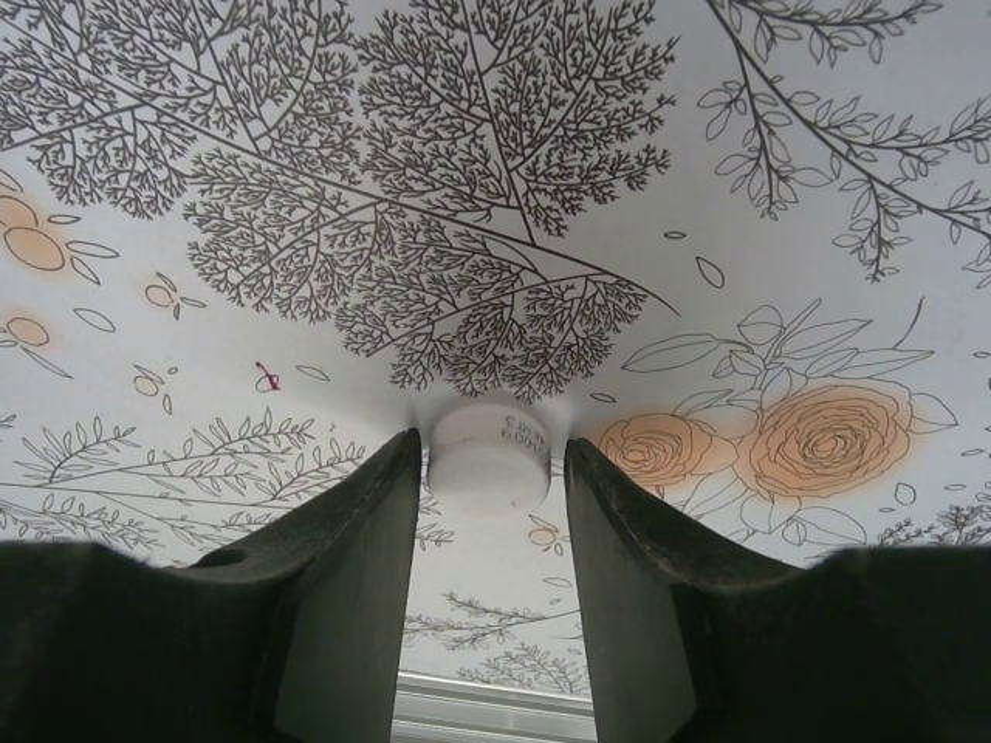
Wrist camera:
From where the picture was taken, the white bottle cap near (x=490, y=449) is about 0.138 meters away.
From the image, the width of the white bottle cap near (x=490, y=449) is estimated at 0.028 meters.
